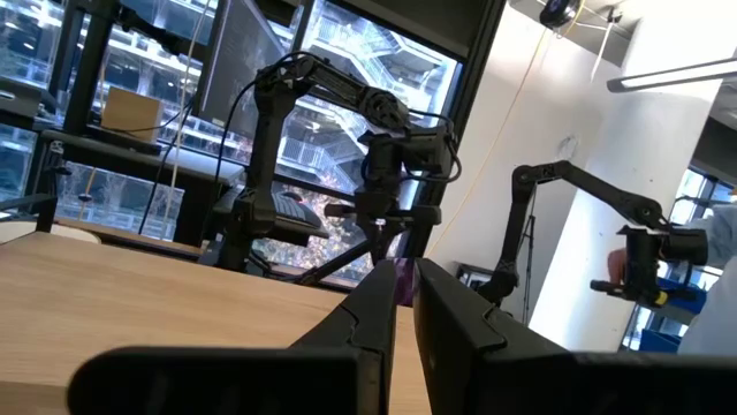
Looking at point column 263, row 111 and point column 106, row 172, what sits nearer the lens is point column 263, row 111.
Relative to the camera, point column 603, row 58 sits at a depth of 318.9 cm.
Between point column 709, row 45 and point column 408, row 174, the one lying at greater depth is point column 709, row 45.
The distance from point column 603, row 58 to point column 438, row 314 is 393.4 cm.
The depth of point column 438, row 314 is 7.7 cm.
